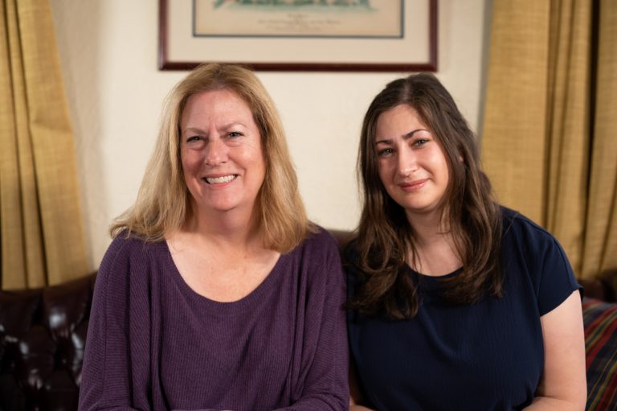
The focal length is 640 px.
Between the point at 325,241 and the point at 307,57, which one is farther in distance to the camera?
the point at 307,57

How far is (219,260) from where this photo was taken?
1701 millimetres

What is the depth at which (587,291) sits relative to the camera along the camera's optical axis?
220cm

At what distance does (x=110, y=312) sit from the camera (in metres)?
1.56

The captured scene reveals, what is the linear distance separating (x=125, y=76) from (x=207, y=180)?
948 millimetres

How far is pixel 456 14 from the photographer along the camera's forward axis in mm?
2408

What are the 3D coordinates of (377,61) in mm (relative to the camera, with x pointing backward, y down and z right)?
(-2381, -537, 256)

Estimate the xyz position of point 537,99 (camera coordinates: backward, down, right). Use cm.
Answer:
(-231, -38, 83)

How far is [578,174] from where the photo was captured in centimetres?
231

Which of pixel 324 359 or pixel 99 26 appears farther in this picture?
pixel 99 26

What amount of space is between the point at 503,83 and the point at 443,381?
121 centimetres

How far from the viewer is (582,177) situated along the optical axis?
236 cm

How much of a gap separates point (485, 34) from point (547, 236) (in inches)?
43.8

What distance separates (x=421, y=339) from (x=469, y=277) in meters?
0.20

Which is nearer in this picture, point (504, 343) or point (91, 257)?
point (504, 343)

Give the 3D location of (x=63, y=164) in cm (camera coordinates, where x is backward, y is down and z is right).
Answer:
(-227, -15, -87)

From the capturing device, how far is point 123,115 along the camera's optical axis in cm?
238

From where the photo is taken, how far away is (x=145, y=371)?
1556 mm

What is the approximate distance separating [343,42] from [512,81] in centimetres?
63

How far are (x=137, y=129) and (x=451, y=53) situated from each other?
4.00ft

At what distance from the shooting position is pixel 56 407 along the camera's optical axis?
2.07 m
